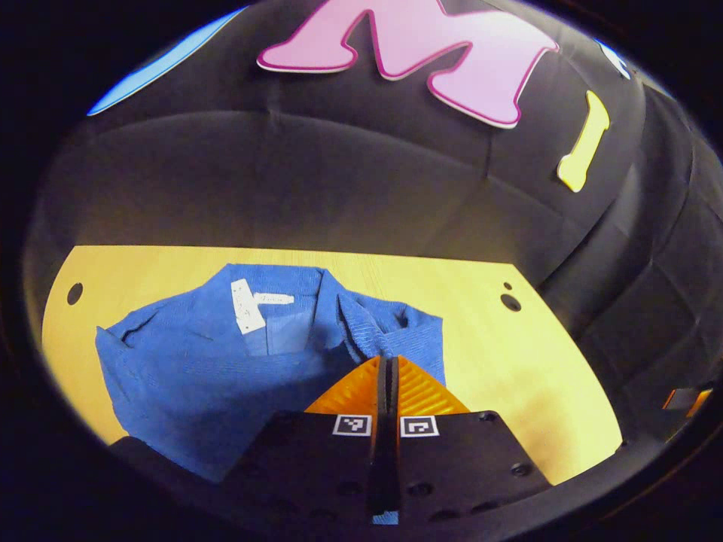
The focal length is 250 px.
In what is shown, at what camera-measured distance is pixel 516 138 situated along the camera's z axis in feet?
0.825

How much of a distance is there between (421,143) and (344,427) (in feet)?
1.101

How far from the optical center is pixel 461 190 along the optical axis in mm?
326

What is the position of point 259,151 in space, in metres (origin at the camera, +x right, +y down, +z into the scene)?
(-0.128, -0.163, 0.241)

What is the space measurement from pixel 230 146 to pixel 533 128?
426mm

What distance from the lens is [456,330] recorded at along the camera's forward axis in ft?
1.097

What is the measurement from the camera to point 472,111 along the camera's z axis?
217 millimetres

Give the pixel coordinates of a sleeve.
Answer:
(373,324)

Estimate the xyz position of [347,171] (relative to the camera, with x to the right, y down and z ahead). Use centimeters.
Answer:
(-2.1, -14.8, 29.0)

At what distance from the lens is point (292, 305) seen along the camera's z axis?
0.294m

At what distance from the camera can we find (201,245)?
0.328 metres

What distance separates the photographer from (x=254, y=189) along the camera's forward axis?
0.282 m

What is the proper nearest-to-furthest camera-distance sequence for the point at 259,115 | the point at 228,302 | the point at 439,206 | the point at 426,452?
the point at 426,452, the point at 259,115, the point at 228,302, the point at 439,206

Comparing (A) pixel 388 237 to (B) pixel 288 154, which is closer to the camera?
(B) pixel 288 154

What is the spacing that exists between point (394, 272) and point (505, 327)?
234 millimetres

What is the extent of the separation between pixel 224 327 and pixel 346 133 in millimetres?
293

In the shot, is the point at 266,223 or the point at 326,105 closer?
the point at 326,105

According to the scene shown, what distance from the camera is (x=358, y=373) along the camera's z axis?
11.9 centimetres
